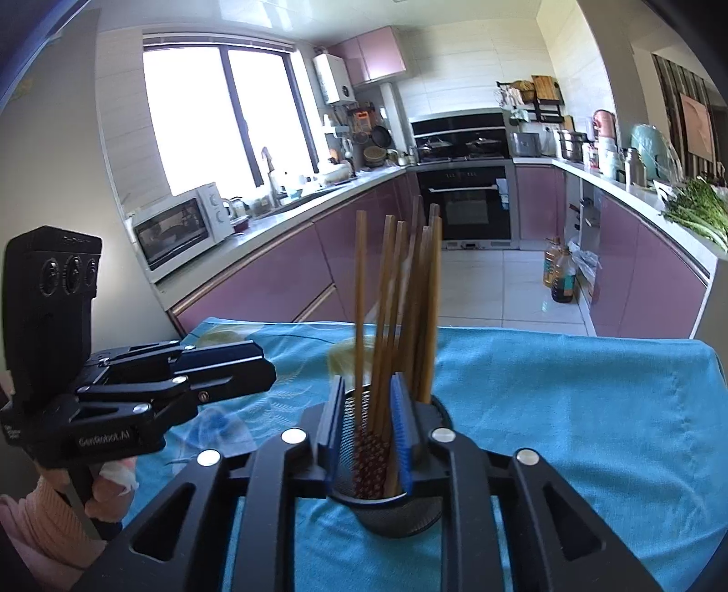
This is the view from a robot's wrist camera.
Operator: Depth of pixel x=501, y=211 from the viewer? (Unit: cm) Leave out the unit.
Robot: 201.8
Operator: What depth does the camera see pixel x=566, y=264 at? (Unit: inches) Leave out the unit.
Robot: 53.2
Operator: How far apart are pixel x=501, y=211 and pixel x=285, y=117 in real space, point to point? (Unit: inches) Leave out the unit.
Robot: 77.6
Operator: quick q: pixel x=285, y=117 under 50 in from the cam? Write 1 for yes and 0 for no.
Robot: 0
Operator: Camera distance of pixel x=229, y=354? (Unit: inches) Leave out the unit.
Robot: 6.1
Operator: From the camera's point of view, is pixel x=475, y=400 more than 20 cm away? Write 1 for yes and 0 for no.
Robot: 1
